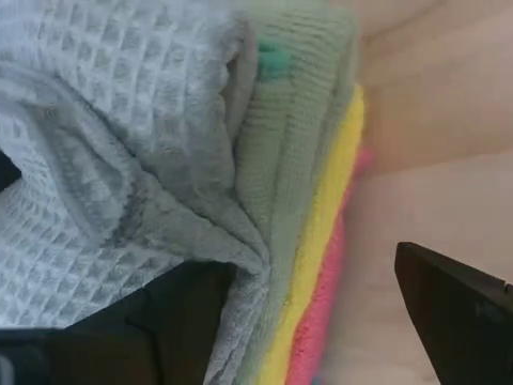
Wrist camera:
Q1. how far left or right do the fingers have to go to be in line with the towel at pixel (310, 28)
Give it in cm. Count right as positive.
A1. -0.1

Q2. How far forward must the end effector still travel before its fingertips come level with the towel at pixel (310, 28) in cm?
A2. 1.5

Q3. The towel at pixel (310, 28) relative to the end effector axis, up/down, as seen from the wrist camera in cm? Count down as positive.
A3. -6.6

